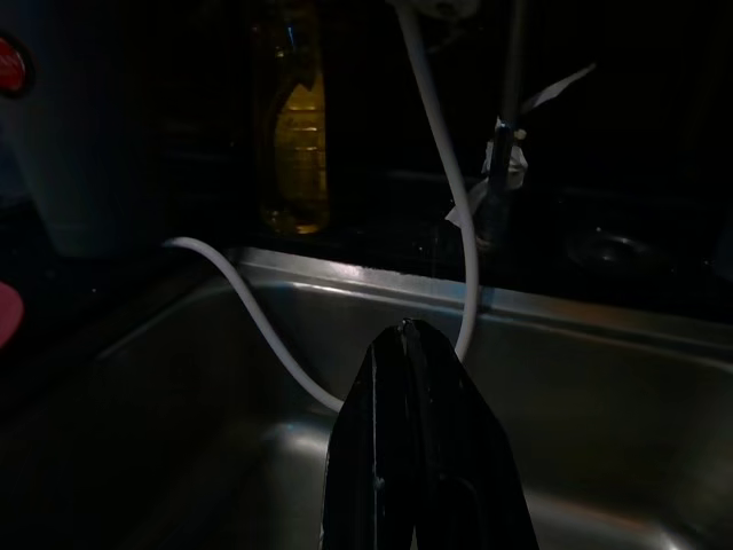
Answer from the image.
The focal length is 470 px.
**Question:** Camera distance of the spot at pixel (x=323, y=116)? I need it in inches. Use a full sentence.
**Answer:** The spot at pixel (x=323, y=116) appears at a camera distance of 16.8 in.

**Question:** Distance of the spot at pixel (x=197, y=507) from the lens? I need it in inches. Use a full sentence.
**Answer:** Seen from the camera, the spot at pixel (x=197, y=507) lies at a depth of 16.7 in.

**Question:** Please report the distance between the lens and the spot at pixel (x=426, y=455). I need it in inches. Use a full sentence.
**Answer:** From the look of it, the spot at pixel (x=426, y=455) is 2.7 in from the camera.

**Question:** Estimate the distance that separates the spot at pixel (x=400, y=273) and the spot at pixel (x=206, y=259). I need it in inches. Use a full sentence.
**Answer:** The distance separating the spot at pixel (x=400, y=273) and the spot at pixel (x=206, y=259) is roughly 7.2 in.

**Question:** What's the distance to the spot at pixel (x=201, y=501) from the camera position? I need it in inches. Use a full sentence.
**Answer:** From the viewpoint of this photo, the spot at pixel (x=201, y=501) is 16.9 in away.

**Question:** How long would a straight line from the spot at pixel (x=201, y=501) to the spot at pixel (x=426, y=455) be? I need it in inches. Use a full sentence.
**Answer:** Taking depth into account, the spot at pixel (x=201, y=501) and the spot at pixel (x=426, y=455) are 17.4 in apart.

